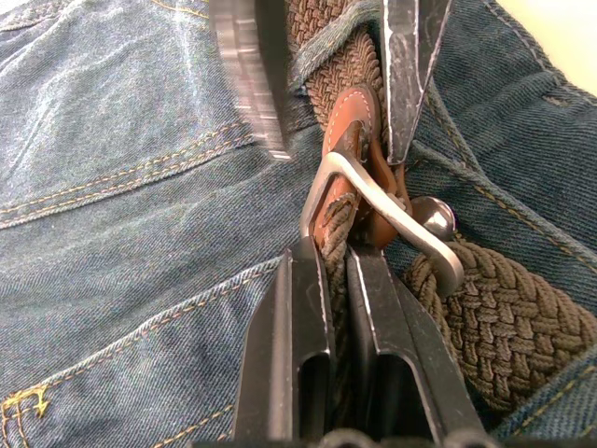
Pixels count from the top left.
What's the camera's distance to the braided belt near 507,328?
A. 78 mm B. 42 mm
A
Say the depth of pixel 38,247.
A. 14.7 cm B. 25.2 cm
A
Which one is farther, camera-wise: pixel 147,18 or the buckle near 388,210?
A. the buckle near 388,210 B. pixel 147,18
B
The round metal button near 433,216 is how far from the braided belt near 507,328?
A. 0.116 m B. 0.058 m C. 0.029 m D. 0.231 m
C
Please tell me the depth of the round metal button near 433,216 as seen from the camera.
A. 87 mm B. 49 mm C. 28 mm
A
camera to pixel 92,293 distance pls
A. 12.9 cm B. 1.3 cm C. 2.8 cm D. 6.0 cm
A
